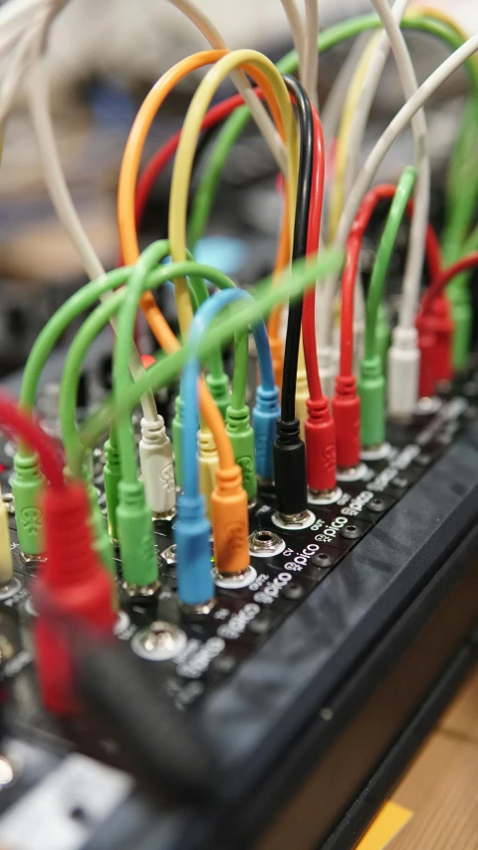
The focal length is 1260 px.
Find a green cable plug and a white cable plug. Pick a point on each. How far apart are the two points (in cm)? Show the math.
Green cable plug: at (112, 481), depth: about 30.9 cm
White cable plug: at (157, 466), depth: about 31.8 cm
Gap in the image plane: about 1.1 cm
Depth gap = 31.8 - 30.9 = 0.9 cm
Distance = sqrt(gap in the image plane^2 + depth gap^2) = sqrt(1.1^2 + 0.9^2) = 1.4 cm
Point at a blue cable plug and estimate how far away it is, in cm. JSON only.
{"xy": [193, 551], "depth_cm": 28.1}
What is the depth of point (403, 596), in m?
0.300
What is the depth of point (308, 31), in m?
0.332
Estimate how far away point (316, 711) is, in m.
0.271
